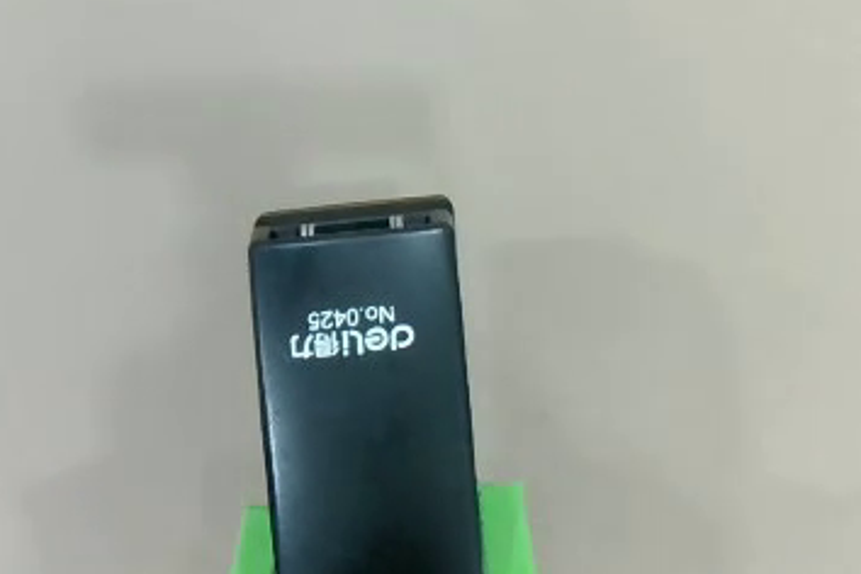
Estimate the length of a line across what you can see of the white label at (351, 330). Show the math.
Actual size ≈ 1.6 cm
Edge pixels: (289, 335), (413, 327)
Size in the image = sqrt((413 - 289)^2 + (335 - 327)^2) = 124 px
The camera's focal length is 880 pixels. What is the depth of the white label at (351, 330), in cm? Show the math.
Depth = focal length * actual size / size in the image = 880 * 1.6 / 124 = 11.4 cm
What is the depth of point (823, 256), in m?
0.203
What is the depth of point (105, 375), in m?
0.215
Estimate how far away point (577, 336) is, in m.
0.210
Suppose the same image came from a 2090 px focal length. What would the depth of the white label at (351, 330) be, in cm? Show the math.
Depth = focal length * actual size / size in the image = 2090 * 1.6 / 124 = 27.0 cm
